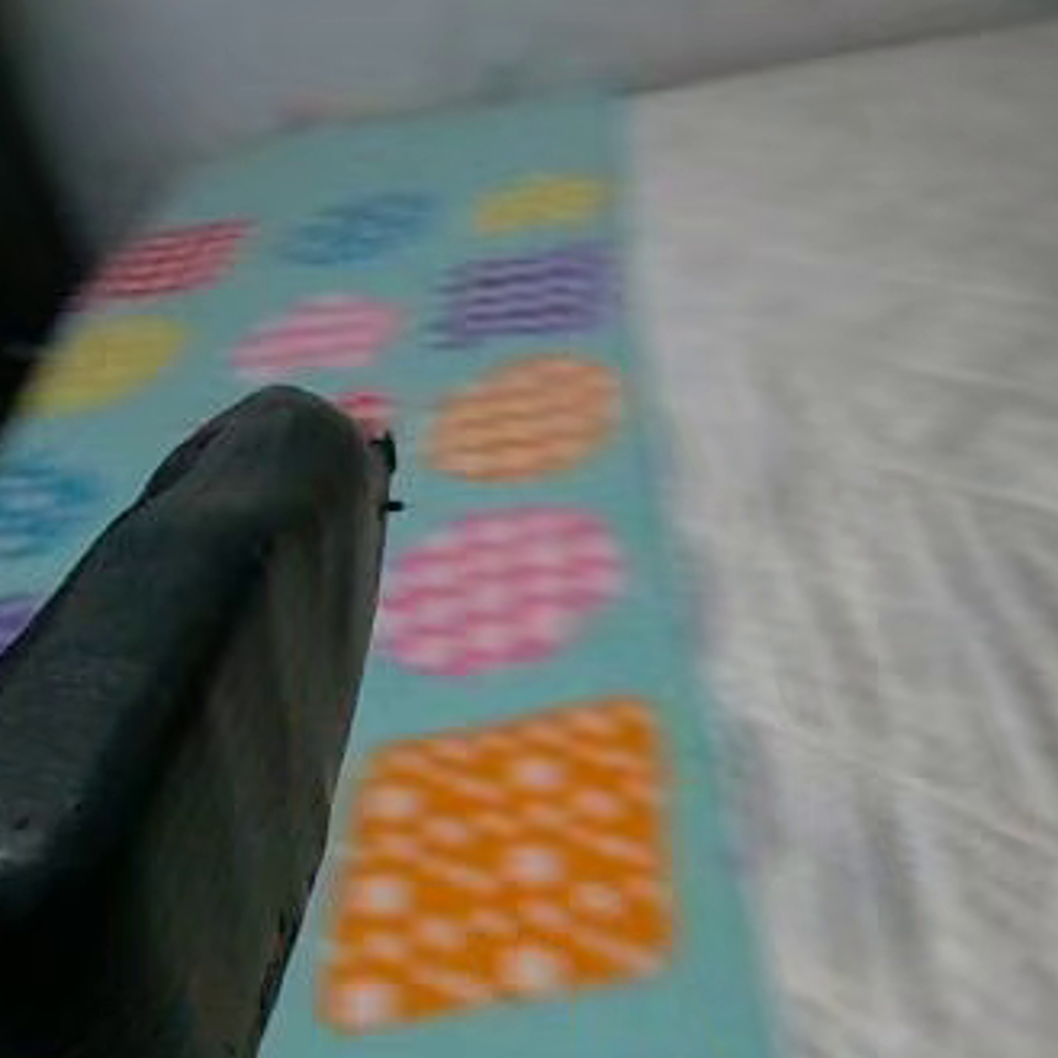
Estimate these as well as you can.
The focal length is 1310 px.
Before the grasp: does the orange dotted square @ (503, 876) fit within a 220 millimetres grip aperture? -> Yes
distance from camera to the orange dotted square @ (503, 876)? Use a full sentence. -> By my estimate, the orange dotted square @ (503, 876) is 521 millimetres from the camera.
